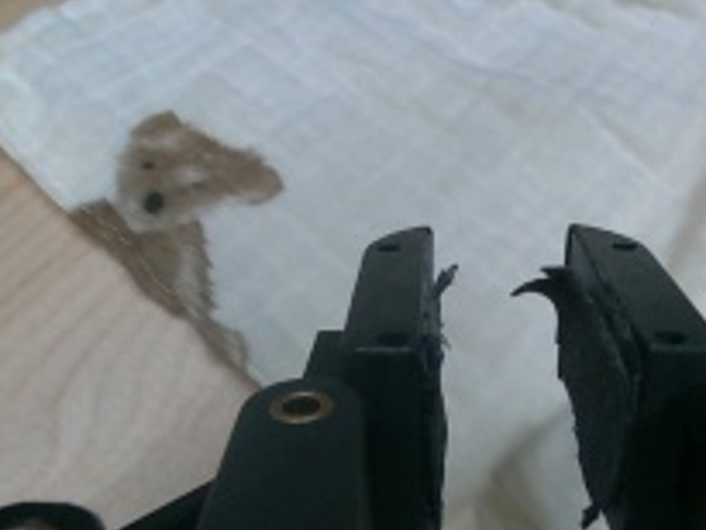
the cloth at <545, 111>-the spot at <153, 445> closer to camera: the spot at <153, 445>
nearer item, the spot at <315, 259> vs the spot at <449, 483>: the spot at <449, 483>
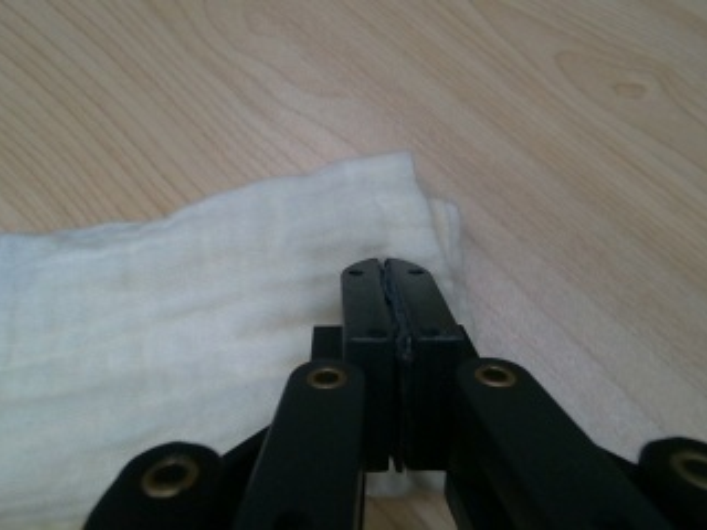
nearer item, the spot at <644, 36> vs the spot at <171, 321>: the spot at <171, 321>
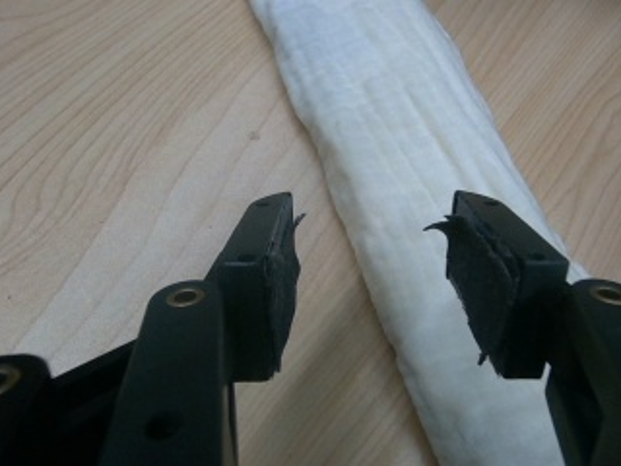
nearer item, the spot at <220, 387> vs the cloth at <398, 146>: the spot at <220, 387>
